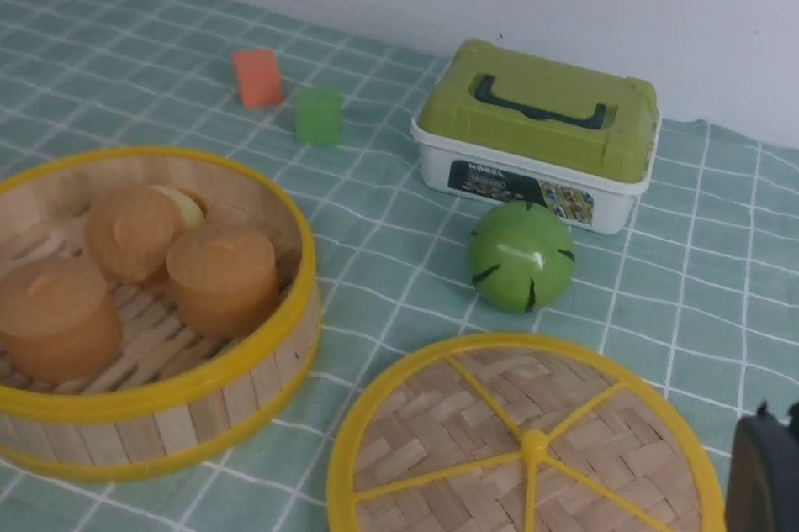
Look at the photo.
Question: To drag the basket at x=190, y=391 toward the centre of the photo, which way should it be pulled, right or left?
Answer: right

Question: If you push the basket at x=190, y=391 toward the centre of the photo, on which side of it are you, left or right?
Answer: left

